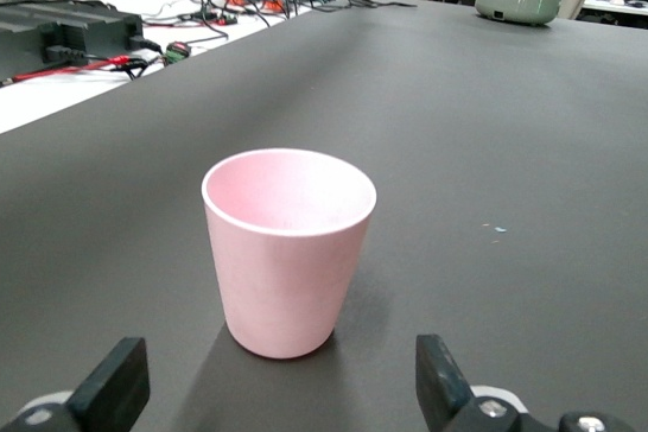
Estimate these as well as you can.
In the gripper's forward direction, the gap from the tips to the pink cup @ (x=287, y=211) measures 3.3 in.
